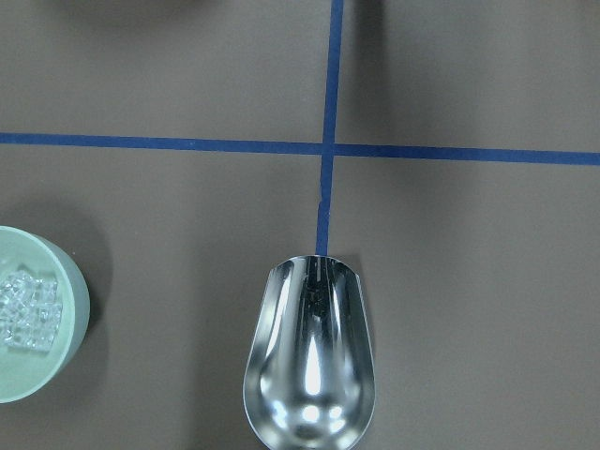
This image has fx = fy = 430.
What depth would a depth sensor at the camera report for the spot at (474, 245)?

34.6 centimetres

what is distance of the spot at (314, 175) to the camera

36.3 centimetres

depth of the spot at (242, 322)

36.5 centimetres

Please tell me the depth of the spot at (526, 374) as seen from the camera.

33.8 centimetres

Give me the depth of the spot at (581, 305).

33.6 centimetres

